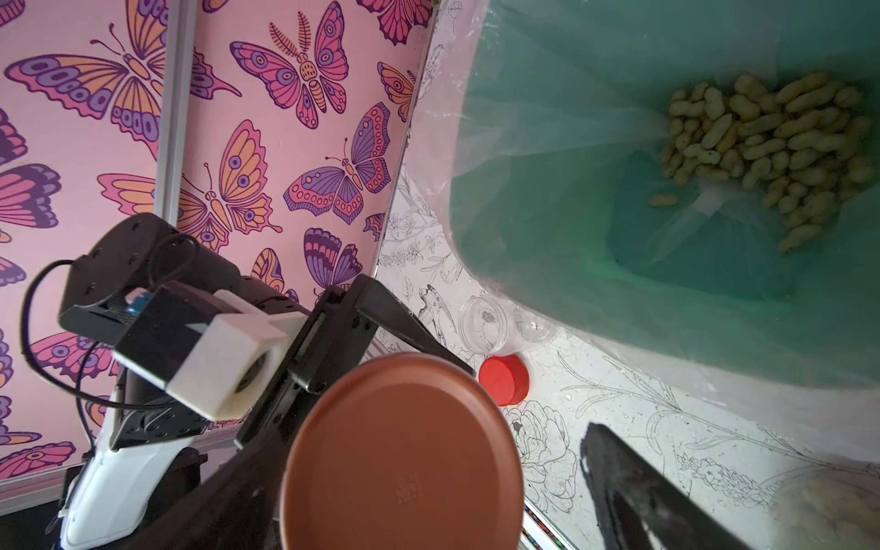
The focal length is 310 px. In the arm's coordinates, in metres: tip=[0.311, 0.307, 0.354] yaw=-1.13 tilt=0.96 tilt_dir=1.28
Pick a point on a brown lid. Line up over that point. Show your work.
Brown lid: pixel (404, 474)
Spot straight below the gripper: (473, 430)
Offset right in the image ≈ -0.015 m
Offset up in the image ≈ -0.013 m
Image right, in the arm's axes = (cos(yaw), sin(yaw)) = (cos(-1.13), sin(-1.13)) = (0.427, -0.904)
Image up, in the arm's axes = (-sin(yaw), cos(yaw)) = (0.904, 0.427)
Move = offset right · image right + offset up · image up = -0.015 · (0.427, -0.904) + (-0.013) · (0.904, 0.427) = (-0.018, 0.008) m
New position = tip + move = (0.311, 0.307) + (-0.018, 0.008) = (0.293, 0.315) m
Length of the move = √((-0.018)² + 0.008²) = 0.01970 m
Lined up already (within 0.02 m)? 0.01970 < 0.02, so yes
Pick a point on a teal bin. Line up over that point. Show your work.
Teal bin: pixel (679, 283)
Spot straight below the gripper: (473, 430)
Offset right in the image ≈ 0.016 m
Offset up in the image ≈ 0.063 m
Image right, in the arm's axes = (cos(yaw), sin(yaw)) = (cos(-1.13), sin(-1.13)) = (0.427, -0.904)
Image up, in the arm's axes = (-sin(yaw), cos(yaw)) = (0.904, 0.427)
Move = offset right · image right + offset up · image up = 0.016 · (0.427, -0.904) + 0.063 · (0.904, 0.427) = (0.064, 0.012) m
New position = tip + move = (0.311, 0.307) + (0.064, 0.012) = (0.375, 0.319) m
Length of the move = √(0.064² + 0.012²) = 0.065 m
Lined up already (within 0.02 m)? 0.065 ≥ 0.02, so no
